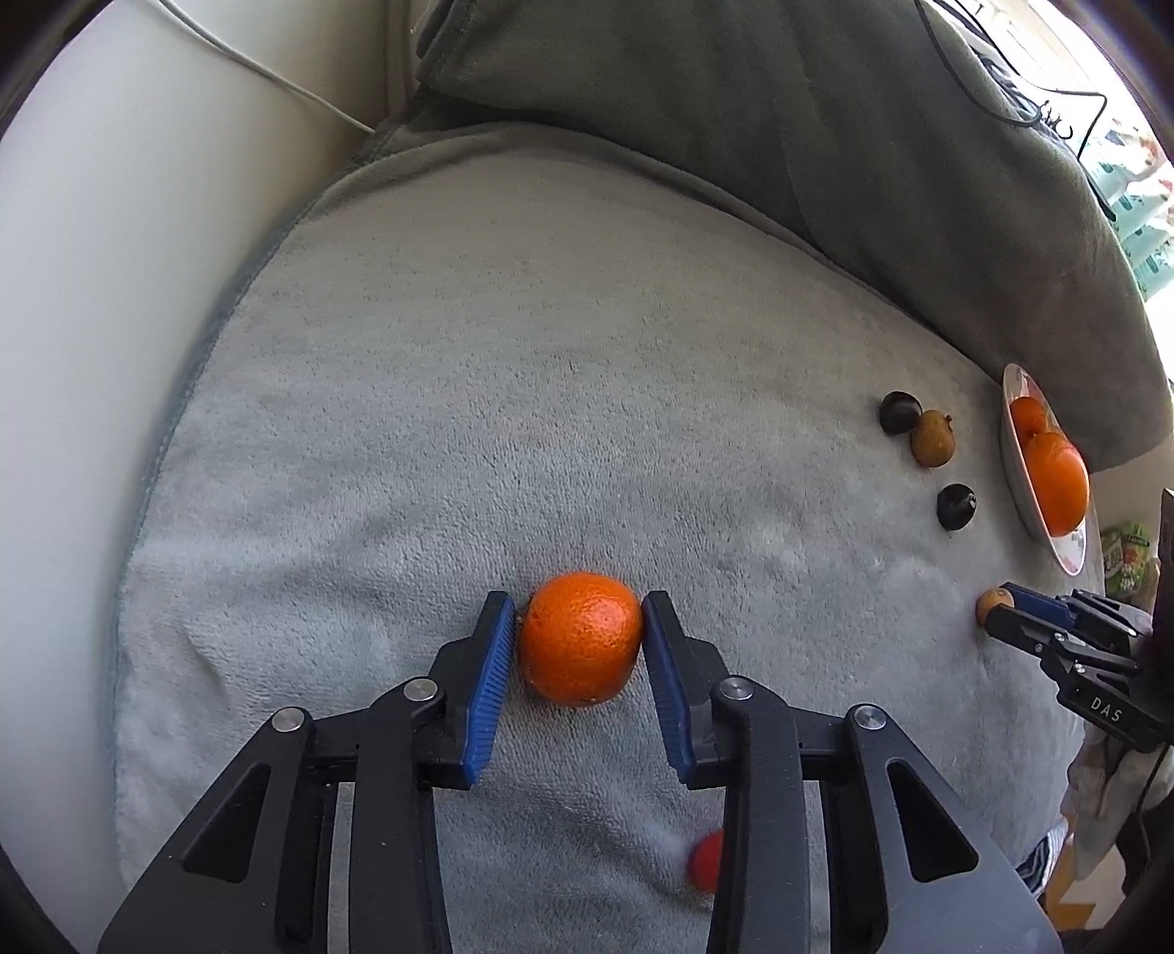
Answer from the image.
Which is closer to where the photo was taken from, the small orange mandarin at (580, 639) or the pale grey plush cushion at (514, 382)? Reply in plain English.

The small orange mandarin is nearer the lens.

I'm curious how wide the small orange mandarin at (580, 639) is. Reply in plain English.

Best guess: 3.1 cm.

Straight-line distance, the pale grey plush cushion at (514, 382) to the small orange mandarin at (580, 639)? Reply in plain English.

They're about 9.2 cm apart.

